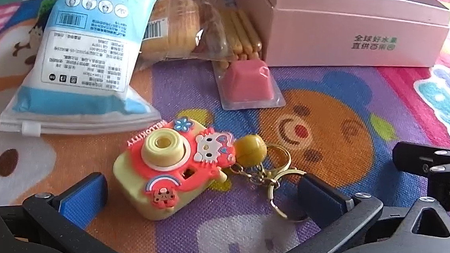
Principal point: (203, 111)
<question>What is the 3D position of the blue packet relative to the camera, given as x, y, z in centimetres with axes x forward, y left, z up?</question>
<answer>(15.9, 7.1, 1.1)</answer>
